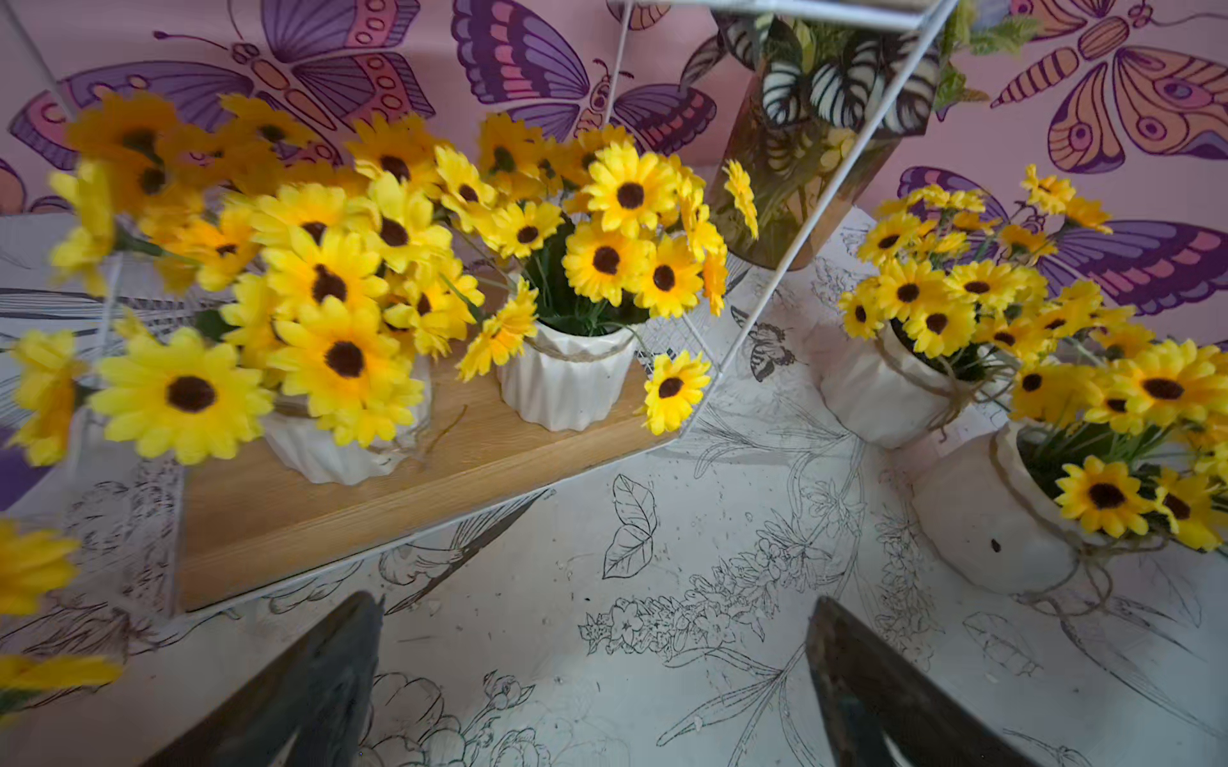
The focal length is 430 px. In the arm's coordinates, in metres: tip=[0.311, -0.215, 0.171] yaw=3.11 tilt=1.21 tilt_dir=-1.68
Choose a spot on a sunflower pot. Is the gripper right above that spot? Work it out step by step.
Sunflower pot: at (560, 381)
Spot straight below the gripper: (530, 712)
Gap right in the picture ≈ -0.002 m
Gap up in the picture ≈ 0.142 m
Picture right, in the arm's axes = (cos(yaw), sin(yaw)) = (cos(3.11), sin(3.11)) = (-1.000, 0.032)
Picture up, in the arm's axes = (-sin(yaw), cos(yaw)) = (-0.032, -1.000)
Move = gap right × picture right + gap up × picture up = -0.002 × (-1.000, 0.032) + 0.142 × (-0.032, -1.000) = (-0.003, -0.142) m
Goal = tip + move = (0.311, -0.215) + (-0.003, -0.142) = (0.308, -0.357) m
Length of the move = √((-0.003)² + (-0.142)²) = 0.142 m
Lined up (within 0.02 m)? 0.142 ≥ 0.02, so no
